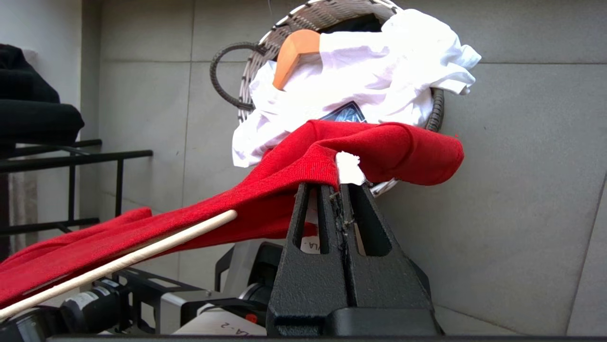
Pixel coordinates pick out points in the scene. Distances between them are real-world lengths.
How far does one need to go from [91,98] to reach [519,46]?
1.734 metres

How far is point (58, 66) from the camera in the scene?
1363 millimetres

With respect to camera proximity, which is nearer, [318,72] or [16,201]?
[318,72]

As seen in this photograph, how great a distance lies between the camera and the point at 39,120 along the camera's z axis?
1.789ft

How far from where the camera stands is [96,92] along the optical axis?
150.7 centimetres

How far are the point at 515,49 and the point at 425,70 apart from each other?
1.431 feet

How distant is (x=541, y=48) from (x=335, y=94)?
51.0 cm

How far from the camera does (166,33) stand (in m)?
1.251

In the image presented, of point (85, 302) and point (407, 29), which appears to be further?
point (85, 302)

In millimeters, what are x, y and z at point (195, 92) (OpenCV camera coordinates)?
(-424, -305, 1191)

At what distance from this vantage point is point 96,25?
4.750 feet

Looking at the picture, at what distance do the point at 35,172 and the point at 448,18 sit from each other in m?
1.702

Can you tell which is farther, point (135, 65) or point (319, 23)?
point (135, 65)

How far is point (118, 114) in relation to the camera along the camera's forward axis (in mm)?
1456

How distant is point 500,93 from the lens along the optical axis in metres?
0.713

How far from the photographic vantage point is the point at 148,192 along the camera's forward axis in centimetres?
138.2

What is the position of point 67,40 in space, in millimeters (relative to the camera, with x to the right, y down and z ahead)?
(-1067, -588, 1371)

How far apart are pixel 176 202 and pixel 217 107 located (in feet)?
1.482

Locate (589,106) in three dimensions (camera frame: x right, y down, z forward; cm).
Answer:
(59.0, -13.3, 62.9)

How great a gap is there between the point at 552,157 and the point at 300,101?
22.53 inches

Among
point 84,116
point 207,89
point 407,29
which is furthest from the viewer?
point 84,116

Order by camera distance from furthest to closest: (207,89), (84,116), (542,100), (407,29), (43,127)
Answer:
1. (84,116)
2. (207,89)
3. (542,100)
4. (43,127)
5. (407,29)

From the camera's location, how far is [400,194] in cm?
83.3
